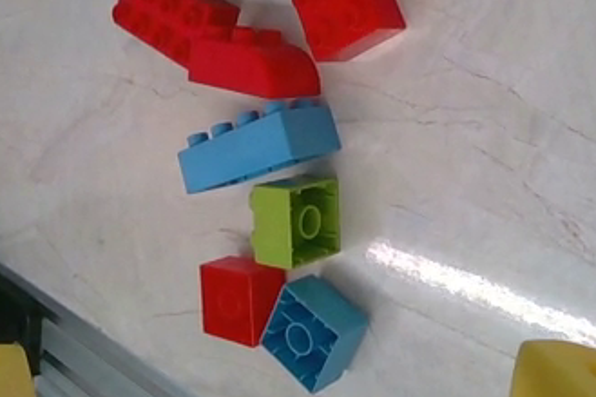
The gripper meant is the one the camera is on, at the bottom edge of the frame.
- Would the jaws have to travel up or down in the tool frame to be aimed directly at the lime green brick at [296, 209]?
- It's down.
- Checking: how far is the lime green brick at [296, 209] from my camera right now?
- About 27.8 centimeters from the camera.
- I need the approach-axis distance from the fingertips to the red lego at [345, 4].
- Around 18.3 centimeters to go.
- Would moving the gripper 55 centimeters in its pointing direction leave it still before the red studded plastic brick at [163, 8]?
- no
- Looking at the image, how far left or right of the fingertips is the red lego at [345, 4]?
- It's 2.9 centimeters right.
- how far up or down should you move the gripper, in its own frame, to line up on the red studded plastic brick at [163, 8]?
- Move the gripper 2.9 centimeters down.
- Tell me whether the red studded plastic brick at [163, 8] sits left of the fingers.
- yes
